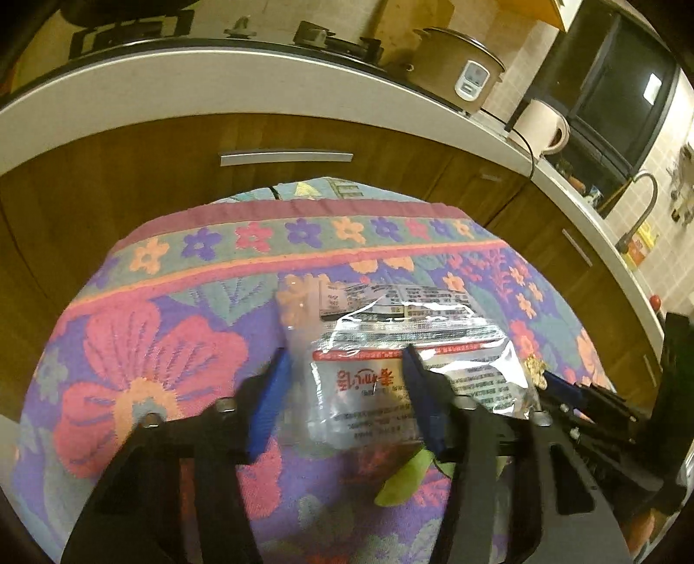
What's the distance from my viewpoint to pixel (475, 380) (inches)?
4.2 inches.
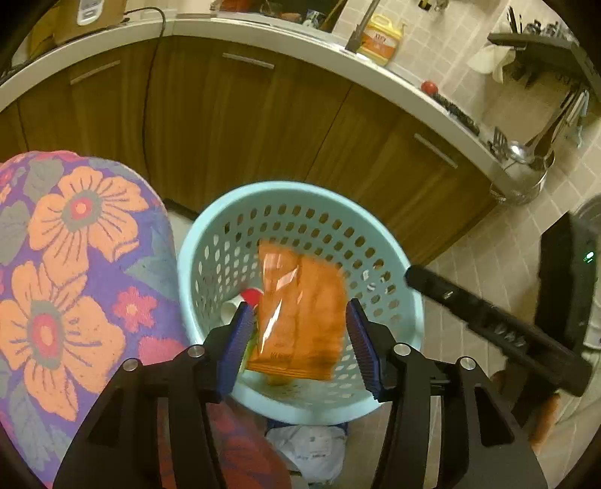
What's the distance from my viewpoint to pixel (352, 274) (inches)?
13.9 inches.
